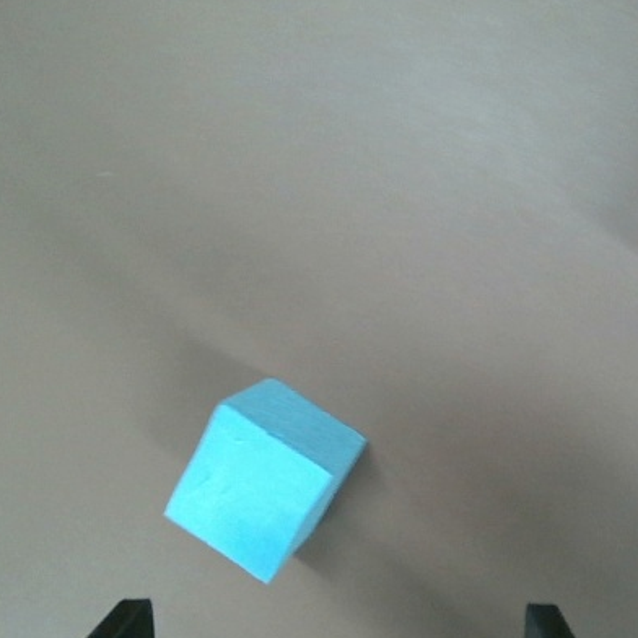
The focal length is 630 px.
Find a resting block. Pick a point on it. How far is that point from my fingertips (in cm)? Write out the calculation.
Where the fingertips would meet: pixel (345, 617), depth ≈ 16.4 cm
Resting block: pixel (272, 459), depth ≈ 27.1 cm
Ahead = object depth - fingertip depth = 27.1 - 16.4 = 10.7 cm
Right of the fingertips ≈ -3.8 cm
Down from the fingertips ≈ -2.9 cm
Straight-line distance = sqrt(ahead^2 + right^2 + down^2) = sqrt(10.7^2 + (-3.8)^2 + (-2.9)^2) = 11.7 cm
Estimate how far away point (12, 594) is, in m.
0.393
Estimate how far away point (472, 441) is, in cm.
31.2
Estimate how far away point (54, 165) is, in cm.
33.2
